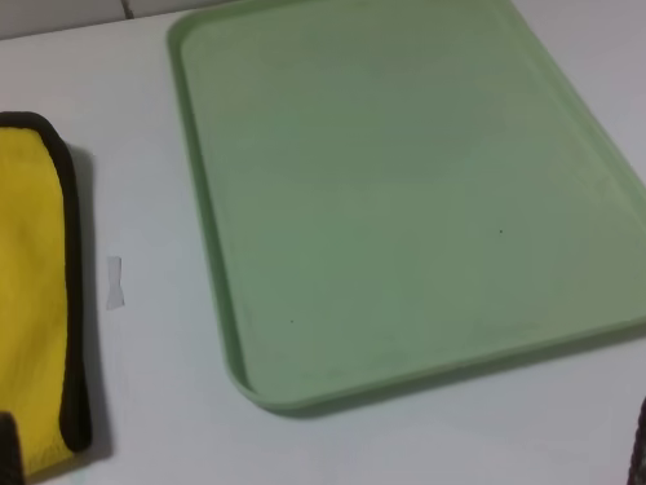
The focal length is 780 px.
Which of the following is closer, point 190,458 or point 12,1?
point 190,458

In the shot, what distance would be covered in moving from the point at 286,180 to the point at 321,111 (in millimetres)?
72

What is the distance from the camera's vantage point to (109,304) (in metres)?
0.471

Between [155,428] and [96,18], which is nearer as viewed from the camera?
[155,428]

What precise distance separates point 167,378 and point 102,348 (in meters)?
0.045

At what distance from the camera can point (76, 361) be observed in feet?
1.420

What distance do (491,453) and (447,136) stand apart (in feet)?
0.767

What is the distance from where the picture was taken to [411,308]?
0.456 meters

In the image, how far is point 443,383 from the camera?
0.425 m

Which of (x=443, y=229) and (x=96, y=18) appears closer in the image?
(x=443, y=229)

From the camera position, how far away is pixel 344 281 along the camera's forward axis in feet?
1.547

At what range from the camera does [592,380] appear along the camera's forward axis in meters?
0.423

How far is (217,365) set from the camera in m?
0.439

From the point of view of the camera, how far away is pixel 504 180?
51.8 centimetres

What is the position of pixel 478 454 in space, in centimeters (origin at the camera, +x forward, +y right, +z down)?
(39.8, 7.8, 10.7)

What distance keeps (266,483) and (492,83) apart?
0.339 meters

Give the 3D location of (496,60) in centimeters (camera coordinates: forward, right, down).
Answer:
(59.8, 13.0, -13.6)

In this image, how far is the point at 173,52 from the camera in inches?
24.53

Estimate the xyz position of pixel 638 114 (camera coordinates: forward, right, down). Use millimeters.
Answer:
(555, 217, -88)

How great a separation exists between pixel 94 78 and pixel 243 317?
267 millimetres

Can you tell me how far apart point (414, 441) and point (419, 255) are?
122 mm
